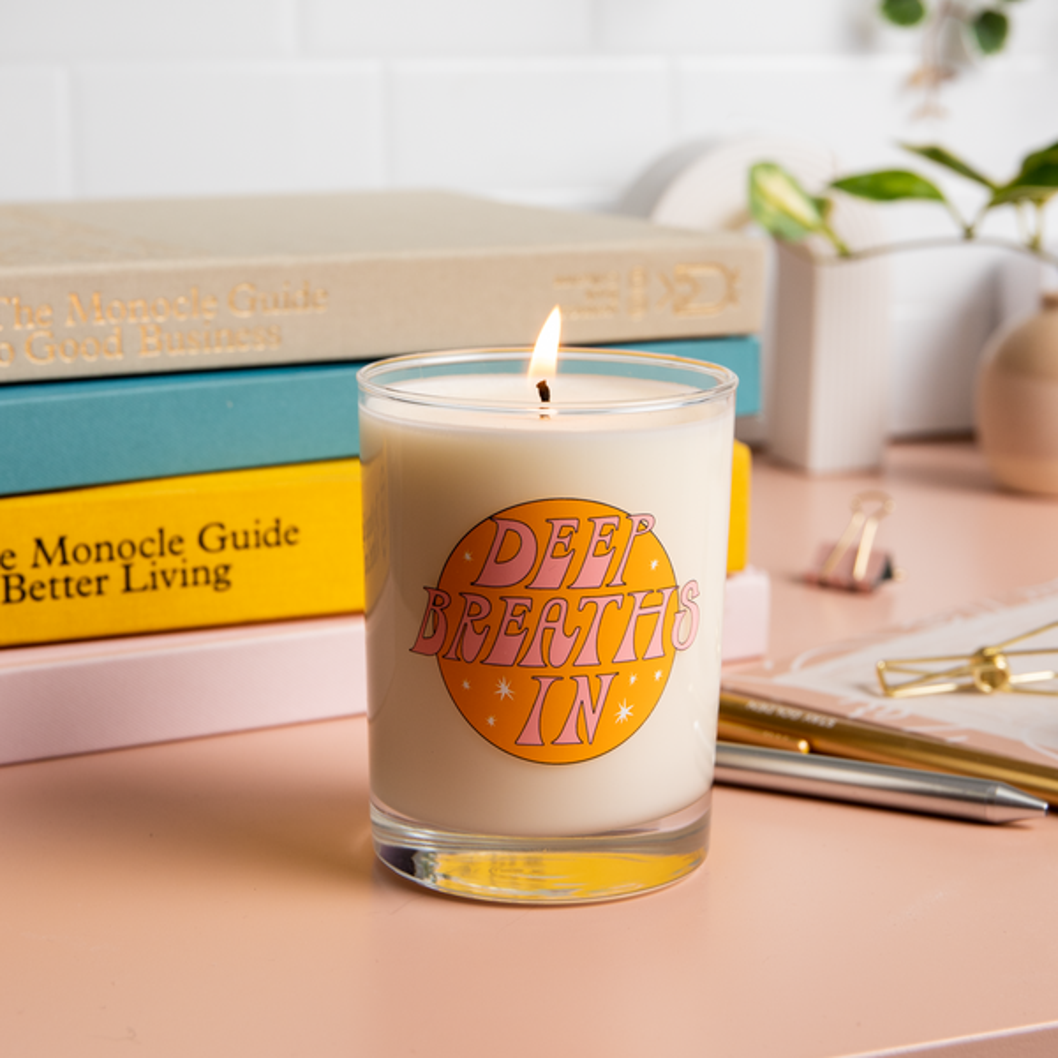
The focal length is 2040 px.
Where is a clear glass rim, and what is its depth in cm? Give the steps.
Location: (529, 406)
Opposite edges: (357, 378), (737, 381)
Apparent size = √((737 - 357)² + (381 - 378)²) = 380 px
Physical size ≈ 7.9 cm
Depth = focal length × physical size / apparent size = 2040 × 7.9 / 380 = 42.4 cm
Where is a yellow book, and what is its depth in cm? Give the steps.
Location: (739, 508)
Opposite edges: (737, 572), (741, 441)
Apparent size = √((741 - 737)² + (572 - 441)²) = 131 px
Physical size ≈ 3.4 cm
Depth = focal length × physical size / apparent size = 2040 × 3.4 / 131 = 52.9 cm
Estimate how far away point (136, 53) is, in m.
0.709
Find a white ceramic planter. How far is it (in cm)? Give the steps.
Location: (829, 364)
Opposite edges: (829, 473), (831, 263)
Apparent size = √((831 - 829)² + (473 - 263)²) = 210 px
Physical size ≈ 7.8 cm
Depth = focal length × physical size / apparent size = 2040 × 7.8 / 210 = 75.8 cm
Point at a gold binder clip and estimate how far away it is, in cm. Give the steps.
Location: (863, 556)
Opposite edges: (838, 586), (884, 492)
Apparent size = √((884 - 838)² + (586 - 492)²) = 105 px
Physical size ≈ 3.1 cm
Depth = focal length × physical size / apparent size = 2040 × 3.1 / 105 = 60.2 cm
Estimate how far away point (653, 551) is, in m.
0.407
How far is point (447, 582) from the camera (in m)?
0.407
